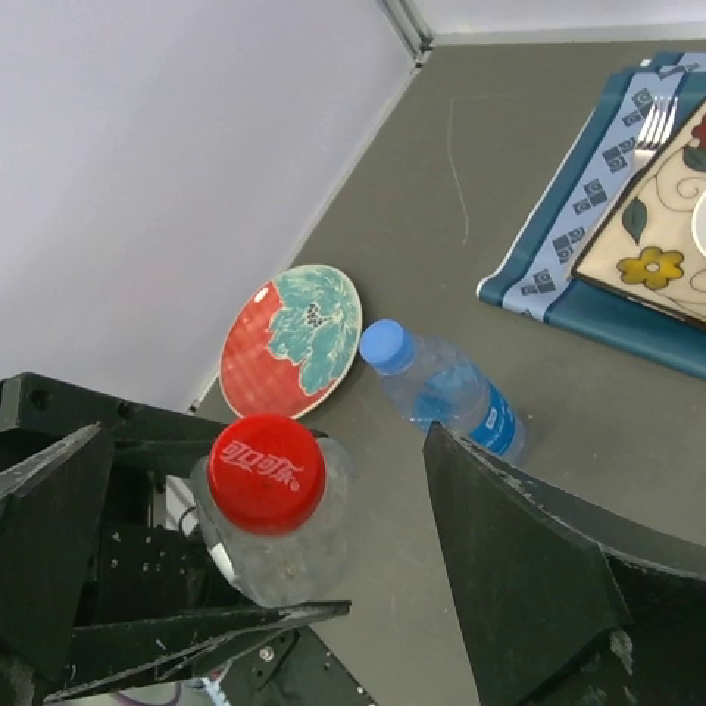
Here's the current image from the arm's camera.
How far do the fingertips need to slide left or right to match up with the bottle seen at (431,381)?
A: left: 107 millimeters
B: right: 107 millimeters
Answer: B
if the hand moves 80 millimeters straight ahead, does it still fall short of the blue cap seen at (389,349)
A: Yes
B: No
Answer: A
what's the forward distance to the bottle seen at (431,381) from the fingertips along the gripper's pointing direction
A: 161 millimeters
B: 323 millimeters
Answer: A
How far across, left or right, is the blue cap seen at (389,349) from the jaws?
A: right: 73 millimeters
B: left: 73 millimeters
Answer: A
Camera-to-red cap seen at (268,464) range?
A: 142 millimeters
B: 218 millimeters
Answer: A
